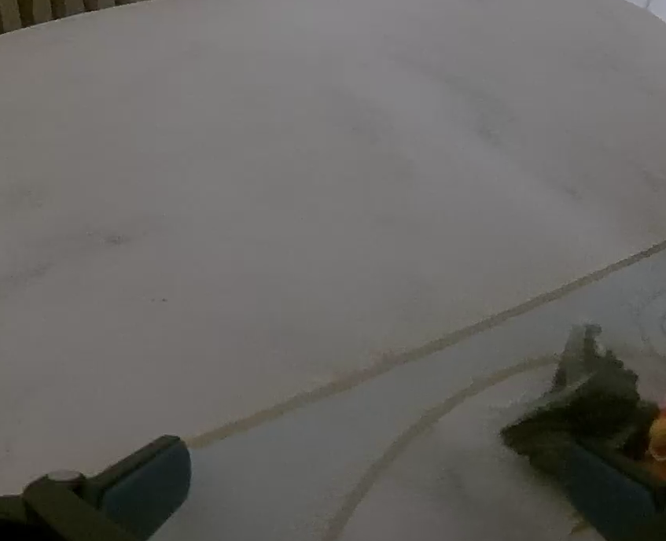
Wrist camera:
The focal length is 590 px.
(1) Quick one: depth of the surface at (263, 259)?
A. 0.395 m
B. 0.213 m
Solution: B
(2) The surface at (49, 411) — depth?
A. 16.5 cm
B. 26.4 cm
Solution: A
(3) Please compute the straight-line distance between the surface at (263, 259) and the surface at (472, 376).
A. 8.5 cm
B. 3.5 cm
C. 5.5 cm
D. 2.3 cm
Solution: A
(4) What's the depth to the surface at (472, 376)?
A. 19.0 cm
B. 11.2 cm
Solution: A
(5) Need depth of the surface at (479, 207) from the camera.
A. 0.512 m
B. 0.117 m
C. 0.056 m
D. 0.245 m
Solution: D
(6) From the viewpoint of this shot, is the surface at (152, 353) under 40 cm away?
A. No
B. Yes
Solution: B
